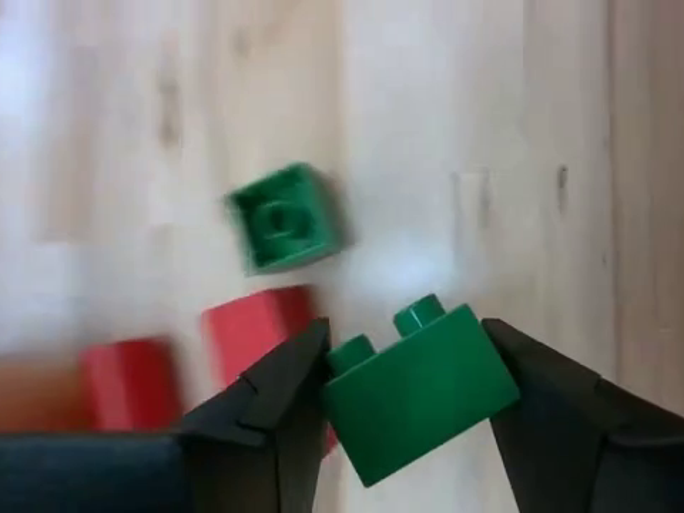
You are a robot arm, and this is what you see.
Operator: I'm wondering how far the spot at pixel (314, 267) is from the green block at (412, 391).
Robot: approximately 11.0 cm
Operator: I'm wondering how far the spot at pixel (368, 413) is from the spot at pixel (10, 61).
Robot: approximately 26.8 cm
Operator: I'm wondering how far the spot at pixel (127, 309) is from the spot at pixel (542, 39).
Robot: approximately 20.4 cm
